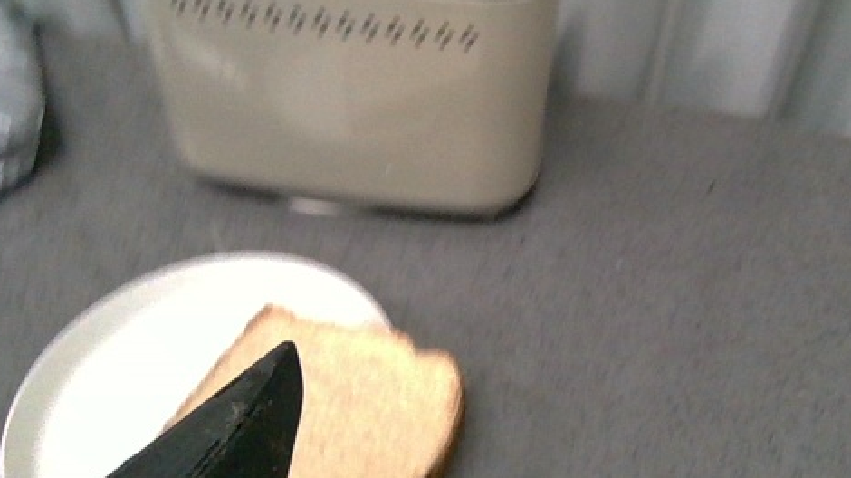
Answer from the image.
Splitting the photo into two halves along a vertical line through the gripper, is the toaster missing from the left or right part? Answer: Right
Relative to the toaster, is a leftward gripper move in the camera view a move toward or away from it? Answer: Toward
